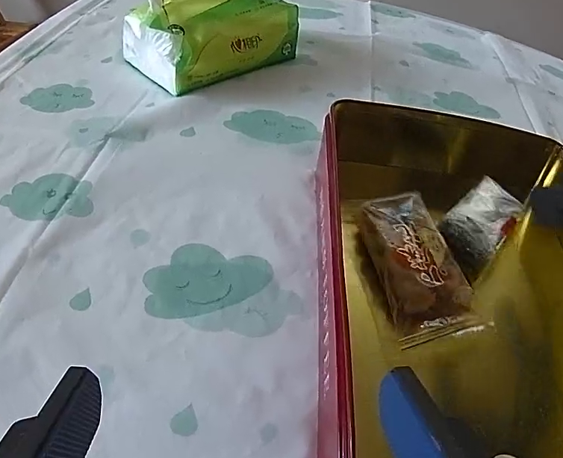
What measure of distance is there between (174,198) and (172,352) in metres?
0.10

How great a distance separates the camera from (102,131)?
1.016 feet

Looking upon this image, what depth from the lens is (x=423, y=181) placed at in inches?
11.87

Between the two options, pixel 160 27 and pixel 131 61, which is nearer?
pixel 160 27

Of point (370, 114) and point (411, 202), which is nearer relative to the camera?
point (411, 202)

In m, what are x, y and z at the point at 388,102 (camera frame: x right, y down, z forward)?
(0.093, -0.109, 0.379)

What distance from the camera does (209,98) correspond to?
35.2 cm

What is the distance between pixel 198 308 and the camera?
0.22 meters

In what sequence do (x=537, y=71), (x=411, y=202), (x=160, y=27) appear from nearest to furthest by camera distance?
(x=411, y=202)
(x=160, y=27)
(x=537, y=71)

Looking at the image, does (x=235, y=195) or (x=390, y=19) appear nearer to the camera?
(x=235, y=195)

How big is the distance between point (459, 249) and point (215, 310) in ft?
0.44

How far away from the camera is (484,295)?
0.24 m

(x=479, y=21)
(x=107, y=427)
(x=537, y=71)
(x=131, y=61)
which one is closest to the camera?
(x=107, y=427)

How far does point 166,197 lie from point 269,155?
78 millimetres

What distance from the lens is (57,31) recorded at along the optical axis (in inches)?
17.44

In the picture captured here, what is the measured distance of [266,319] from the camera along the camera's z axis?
219 millimetres

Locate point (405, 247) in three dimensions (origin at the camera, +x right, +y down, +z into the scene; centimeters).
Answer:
(6.5, 0.9, 23.3)

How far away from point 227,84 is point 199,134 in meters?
0.08

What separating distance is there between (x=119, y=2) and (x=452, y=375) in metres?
0.56

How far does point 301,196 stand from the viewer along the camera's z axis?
282 mm

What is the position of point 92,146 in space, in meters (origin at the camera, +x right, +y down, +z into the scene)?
(-0.130, -0.059, 0.298)

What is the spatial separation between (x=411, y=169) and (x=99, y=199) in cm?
20.4

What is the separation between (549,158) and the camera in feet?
0.94
